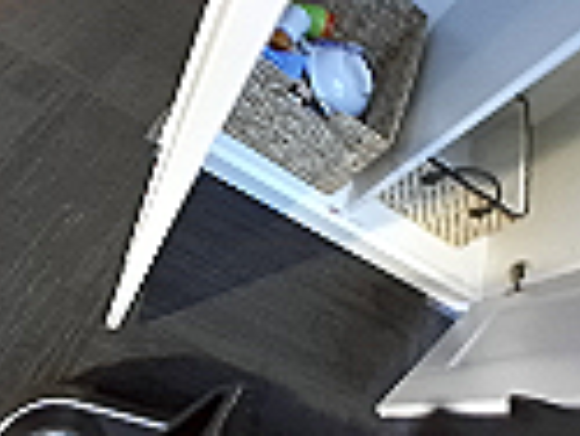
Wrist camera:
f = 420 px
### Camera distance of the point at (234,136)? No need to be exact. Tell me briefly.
I'd say 809 mm.

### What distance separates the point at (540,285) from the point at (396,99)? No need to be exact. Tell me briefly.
approx 464 mm

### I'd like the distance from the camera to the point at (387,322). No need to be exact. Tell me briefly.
Its depth is about 913 mm.

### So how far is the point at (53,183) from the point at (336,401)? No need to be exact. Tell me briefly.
The distance is about 642 mm.

